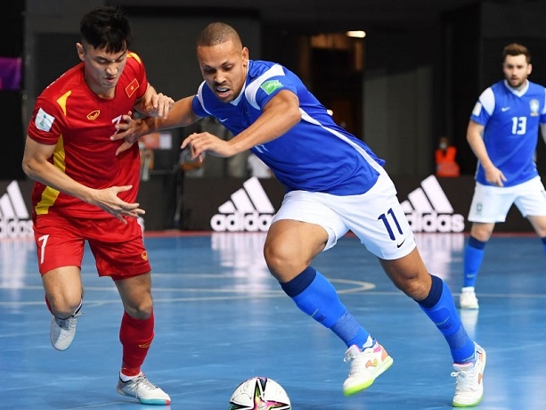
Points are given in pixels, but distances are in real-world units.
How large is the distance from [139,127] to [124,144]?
0.14 metres

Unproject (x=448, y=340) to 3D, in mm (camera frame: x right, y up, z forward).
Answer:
(896, -689, 10894)

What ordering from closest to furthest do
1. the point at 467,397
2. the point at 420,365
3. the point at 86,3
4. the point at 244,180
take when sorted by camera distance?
the point at 467,397
the point at 420,365
the point at 244,180
the point at 86,3

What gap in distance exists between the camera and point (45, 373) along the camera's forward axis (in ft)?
40.1

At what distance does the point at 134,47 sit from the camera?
4915 centimetres

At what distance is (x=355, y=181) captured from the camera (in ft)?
34.9

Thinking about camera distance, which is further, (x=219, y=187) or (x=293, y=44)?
(x=293, y=44)

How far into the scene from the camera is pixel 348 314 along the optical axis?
10.7 metres

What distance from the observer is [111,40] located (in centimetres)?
997

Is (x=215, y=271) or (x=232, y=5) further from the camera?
(x=232, y=5)

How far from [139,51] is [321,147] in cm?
3999

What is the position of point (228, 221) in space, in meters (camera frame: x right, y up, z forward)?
(-0.81, -0.30, 38.88)

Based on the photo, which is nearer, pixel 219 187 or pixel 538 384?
pixel 538 384

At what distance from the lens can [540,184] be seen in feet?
59.3

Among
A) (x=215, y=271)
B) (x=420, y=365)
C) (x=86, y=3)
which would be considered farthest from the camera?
(x=86, y=3)

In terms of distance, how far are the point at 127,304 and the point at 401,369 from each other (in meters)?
1.95

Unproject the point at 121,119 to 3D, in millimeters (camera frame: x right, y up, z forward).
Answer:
(-766, 430, 10783)

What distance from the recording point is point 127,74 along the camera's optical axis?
35.9 ft

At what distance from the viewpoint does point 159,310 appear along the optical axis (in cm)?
1768

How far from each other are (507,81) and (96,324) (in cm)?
431

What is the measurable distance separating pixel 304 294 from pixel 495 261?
653 inches

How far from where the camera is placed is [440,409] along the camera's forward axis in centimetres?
1021

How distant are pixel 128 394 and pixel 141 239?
827 mm
